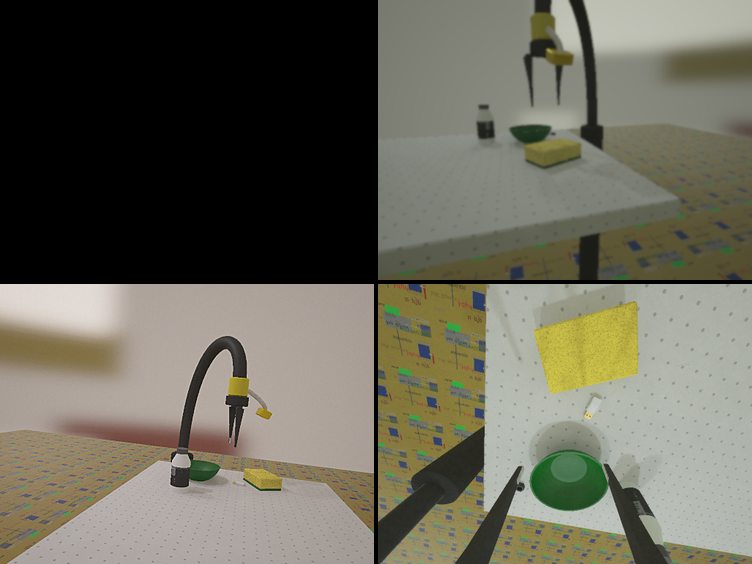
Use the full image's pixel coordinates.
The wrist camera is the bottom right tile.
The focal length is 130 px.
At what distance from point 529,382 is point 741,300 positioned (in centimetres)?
28.1

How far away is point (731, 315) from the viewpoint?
16.4 cm

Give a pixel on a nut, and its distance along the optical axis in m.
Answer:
(520,487), 0.271 m

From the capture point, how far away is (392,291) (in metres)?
0.774

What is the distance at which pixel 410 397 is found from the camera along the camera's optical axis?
3.348 feet

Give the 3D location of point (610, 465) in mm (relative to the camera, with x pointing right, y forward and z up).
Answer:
(89, 258, -82)

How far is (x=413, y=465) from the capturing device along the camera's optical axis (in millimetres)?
1282

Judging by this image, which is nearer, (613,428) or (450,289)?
(613,428)

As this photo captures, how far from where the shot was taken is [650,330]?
0.562 ft

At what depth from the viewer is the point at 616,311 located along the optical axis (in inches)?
5.32

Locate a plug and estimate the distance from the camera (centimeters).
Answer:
(592, 407), 20.5 centimeters

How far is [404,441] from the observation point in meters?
1.176

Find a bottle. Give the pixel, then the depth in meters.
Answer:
(645,516), 0.209 meters

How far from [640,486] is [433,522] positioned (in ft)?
8.135

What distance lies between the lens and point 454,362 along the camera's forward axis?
918 millimetres

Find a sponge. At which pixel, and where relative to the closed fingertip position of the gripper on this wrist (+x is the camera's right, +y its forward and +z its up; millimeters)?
[590,348], offset (30, 30, 123)

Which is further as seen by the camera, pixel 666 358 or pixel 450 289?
pixel 450 289

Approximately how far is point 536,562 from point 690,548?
7.022ft

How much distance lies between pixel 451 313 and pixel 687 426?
4.185 feet

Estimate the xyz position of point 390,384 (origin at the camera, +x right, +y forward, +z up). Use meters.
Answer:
(-1.302, 0.984, 0.291)

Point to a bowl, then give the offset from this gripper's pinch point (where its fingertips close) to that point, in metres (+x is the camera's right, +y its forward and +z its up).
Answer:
[568, 481], offset (0.010, 0.151, -0.079)
